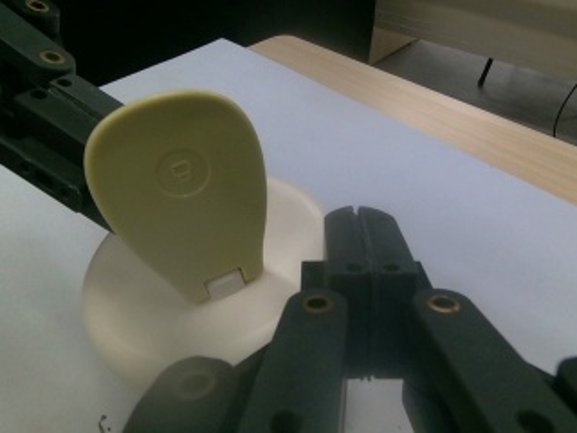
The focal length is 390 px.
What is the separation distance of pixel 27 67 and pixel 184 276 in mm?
62

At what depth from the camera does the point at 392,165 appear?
0.32 m

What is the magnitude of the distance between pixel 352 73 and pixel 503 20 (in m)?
1.07

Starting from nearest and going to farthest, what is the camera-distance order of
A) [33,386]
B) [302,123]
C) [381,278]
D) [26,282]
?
[381,278], [33,386], [26,282], [302,123]

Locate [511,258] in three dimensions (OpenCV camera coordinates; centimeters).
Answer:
(14.1, 2.7, 23.6)

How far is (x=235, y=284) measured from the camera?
0.10m

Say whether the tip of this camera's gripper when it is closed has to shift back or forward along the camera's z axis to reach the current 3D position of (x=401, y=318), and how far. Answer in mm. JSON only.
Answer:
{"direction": "back", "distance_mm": 34}

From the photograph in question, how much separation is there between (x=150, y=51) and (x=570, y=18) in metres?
1.17

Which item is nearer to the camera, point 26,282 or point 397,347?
point 397,347

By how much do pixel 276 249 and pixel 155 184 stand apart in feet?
0.13

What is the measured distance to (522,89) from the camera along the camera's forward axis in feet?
5.44

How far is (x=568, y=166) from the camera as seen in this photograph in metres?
0.32

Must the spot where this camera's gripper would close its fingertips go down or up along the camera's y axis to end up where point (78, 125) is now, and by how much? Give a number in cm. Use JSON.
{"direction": "up", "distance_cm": 2.9}

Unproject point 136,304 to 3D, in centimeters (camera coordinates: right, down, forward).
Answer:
(-3.9, 2.3, 10.5)

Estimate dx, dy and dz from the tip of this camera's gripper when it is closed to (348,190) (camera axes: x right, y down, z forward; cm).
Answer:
(2.9, -2.9, 18.7)

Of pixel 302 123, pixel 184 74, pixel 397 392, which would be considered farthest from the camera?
pixel 184 74

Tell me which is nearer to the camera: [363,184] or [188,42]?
[363,184]

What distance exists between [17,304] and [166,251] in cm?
22.2

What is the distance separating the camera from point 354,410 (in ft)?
0.61

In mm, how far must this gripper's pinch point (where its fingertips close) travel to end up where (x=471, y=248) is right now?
169

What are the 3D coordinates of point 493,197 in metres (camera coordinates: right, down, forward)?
(0.150, -0.014, 0.276)

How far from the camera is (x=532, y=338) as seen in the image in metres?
0.20

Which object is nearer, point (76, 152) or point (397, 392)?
point (76, 152)

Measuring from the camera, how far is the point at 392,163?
0.32 meters

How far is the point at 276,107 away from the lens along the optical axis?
397 millimetres

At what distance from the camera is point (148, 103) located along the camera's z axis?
0.245 ft

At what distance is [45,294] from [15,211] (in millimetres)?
102
